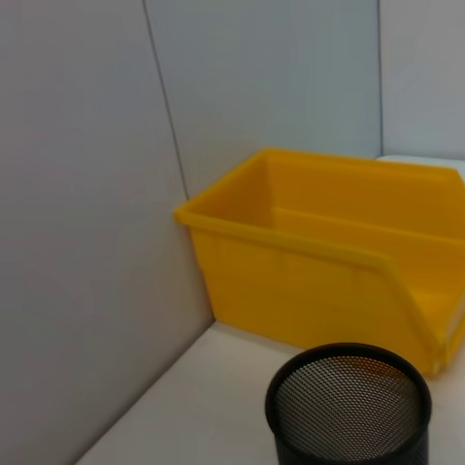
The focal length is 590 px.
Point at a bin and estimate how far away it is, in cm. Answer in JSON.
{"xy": [321, 249], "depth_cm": 40.5}
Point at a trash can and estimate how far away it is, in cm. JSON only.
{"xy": [347, 404], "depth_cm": 35.1}
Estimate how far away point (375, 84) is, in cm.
78.3
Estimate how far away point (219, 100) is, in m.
0.503
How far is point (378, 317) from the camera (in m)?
0.416
